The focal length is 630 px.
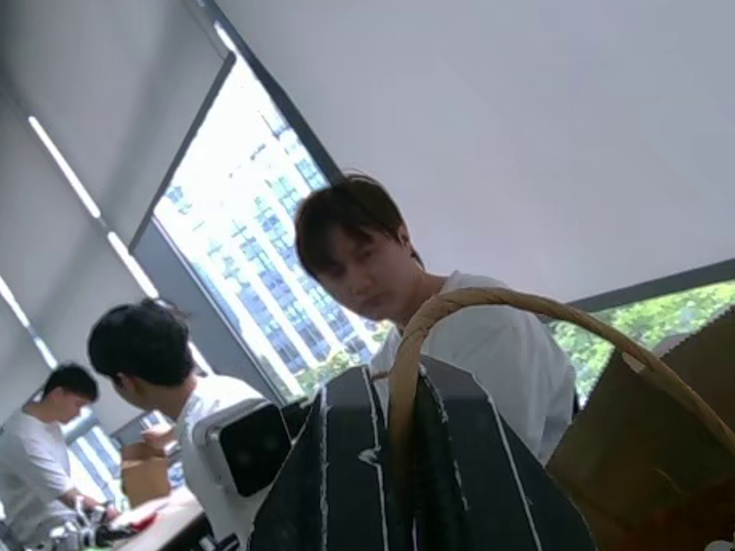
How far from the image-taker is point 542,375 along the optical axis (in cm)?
85.1

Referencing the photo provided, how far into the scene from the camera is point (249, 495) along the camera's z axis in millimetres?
301

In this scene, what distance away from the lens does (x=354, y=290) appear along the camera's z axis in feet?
3.039

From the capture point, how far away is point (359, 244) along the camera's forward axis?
0.915 metres

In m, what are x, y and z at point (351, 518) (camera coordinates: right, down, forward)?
(-0.002, 0.025, 0.063)

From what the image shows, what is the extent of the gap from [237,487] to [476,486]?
26.0 cm

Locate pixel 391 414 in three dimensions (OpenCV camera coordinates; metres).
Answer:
(0.003, 0.019, 0.085)

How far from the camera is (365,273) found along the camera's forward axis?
0.917 m

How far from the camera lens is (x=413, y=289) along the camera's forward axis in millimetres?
936

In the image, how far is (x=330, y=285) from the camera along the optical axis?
0.940 meters

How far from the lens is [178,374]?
3.872 ft

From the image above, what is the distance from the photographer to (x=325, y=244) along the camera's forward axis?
0.921m

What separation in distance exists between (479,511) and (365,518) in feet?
0.038

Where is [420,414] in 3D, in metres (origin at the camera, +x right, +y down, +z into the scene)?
(0.007, 0.018, 0.083)

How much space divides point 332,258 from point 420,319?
815 mm

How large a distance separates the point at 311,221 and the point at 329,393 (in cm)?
85.6
